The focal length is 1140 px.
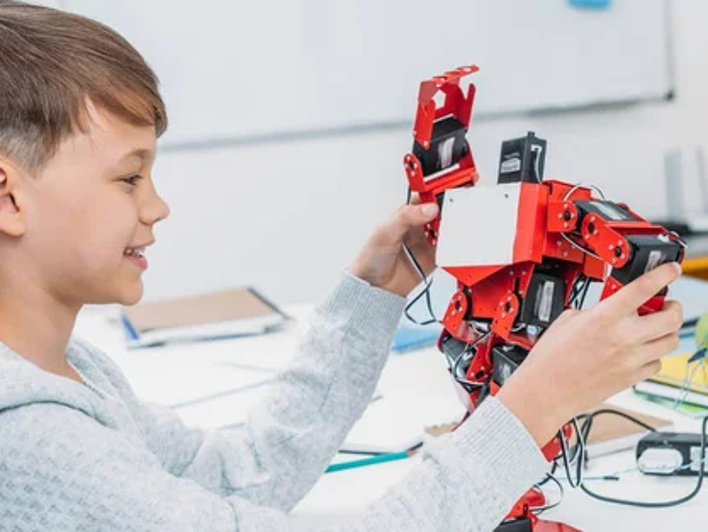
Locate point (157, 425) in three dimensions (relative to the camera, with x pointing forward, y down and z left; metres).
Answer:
(1.19, 0.17, 0.21)

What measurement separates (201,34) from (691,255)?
149cm

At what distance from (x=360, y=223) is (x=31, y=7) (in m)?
2.35

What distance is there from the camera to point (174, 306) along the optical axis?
2.23m

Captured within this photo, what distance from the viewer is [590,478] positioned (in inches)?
49.8

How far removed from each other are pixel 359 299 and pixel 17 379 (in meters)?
0.47

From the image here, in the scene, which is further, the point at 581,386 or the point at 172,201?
the point at 172,201

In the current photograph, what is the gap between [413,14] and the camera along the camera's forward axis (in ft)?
10.6

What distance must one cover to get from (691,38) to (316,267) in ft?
4.62

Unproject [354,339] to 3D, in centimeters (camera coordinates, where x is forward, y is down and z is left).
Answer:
(124, 8, 0)

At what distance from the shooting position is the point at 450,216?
3.61ft

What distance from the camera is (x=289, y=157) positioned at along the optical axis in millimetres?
3213

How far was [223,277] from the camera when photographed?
3196 mm

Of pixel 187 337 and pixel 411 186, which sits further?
pixel 187 337

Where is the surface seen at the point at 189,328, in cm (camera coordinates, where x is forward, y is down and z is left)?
(205, 11, 30)

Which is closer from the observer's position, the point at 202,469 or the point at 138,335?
the point at 202,469

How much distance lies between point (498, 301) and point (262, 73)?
2180 mm

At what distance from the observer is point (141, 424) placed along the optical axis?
1175 mm

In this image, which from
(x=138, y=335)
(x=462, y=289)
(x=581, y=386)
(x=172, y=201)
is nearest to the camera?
(x=581, y=386)

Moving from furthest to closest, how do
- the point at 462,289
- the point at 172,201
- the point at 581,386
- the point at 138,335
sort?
1. the point at 172,201
2. the point at 138,335
3. the point at 462,289
4. the point at 581,386

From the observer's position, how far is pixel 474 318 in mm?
1095

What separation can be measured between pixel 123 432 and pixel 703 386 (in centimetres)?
82

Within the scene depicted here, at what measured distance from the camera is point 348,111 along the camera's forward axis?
3240 millimetres
